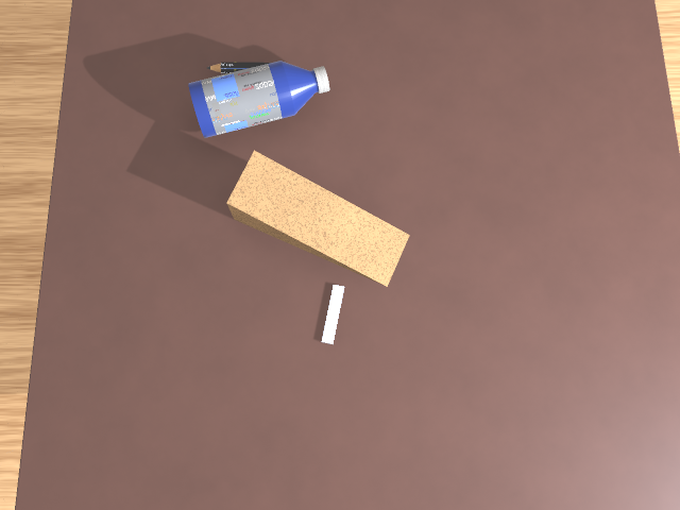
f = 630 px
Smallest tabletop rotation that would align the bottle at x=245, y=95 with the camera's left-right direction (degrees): 16°
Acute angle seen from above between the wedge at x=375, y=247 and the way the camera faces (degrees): 70°
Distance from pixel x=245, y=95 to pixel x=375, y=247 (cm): 22.8 centimeters
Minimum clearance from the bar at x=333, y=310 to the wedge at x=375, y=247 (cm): 2.1 centimeters
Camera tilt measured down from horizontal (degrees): 75°
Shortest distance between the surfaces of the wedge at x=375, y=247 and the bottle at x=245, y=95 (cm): 4.7 centimeters
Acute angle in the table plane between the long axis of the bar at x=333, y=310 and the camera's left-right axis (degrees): 79°
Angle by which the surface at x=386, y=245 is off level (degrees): 17°
